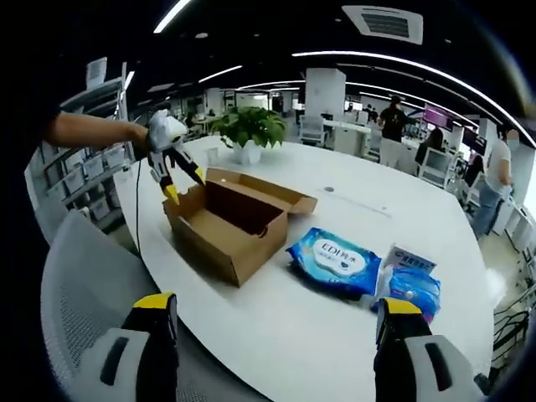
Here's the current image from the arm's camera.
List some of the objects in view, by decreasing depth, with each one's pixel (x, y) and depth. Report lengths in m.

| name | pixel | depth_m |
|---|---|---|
| white office chair | [311, 128] | 3.120 |
| white office chair | [372, 142] | 2.608 |
| green potted plant | [246, 130] | 0.721 |
| brown cardboard box | [239, 221] | 0.460 |
| blue wet wipes pack | [334, 263] | 0.306 |

